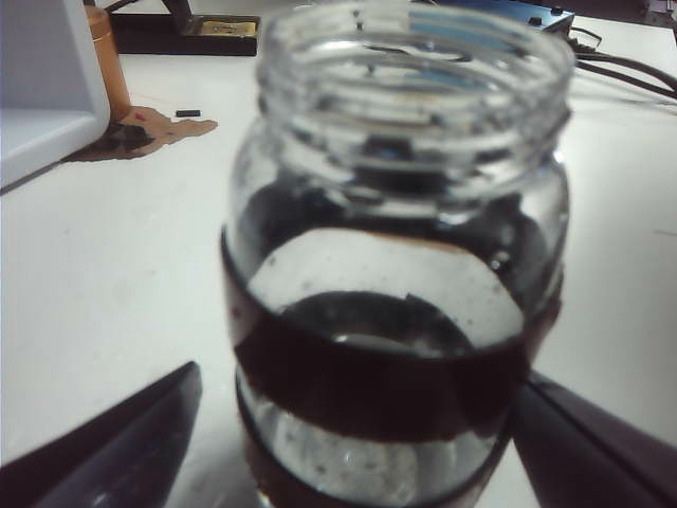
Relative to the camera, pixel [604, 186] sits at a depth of 30 cm.
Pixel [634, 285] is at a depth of 24 cm.
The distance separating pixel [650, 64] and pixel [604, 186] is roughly 30 cm.
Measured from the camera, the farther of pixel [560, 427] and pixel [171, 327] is pixel [171, 327].
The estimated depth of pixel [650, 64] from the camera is 51 cm.
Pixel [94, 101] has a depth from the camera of 31 cm.
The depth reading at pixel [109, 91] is 34 cm.
